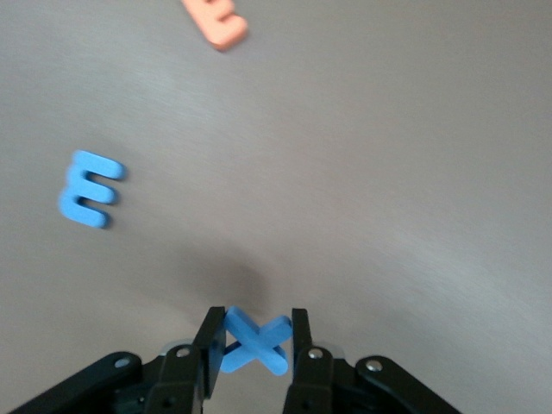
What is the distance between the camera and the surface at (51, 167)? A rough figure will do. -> 179 mm.
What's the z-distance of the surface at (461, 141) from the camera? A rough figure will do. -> 189 mm.
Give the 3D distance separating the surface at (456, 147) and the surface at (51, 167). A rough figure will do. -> 224 mm.
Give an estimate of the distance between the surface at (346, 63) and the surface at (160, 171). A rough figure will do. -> 118 mm.
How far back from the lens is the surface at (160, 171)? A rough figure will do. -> 182 mm.
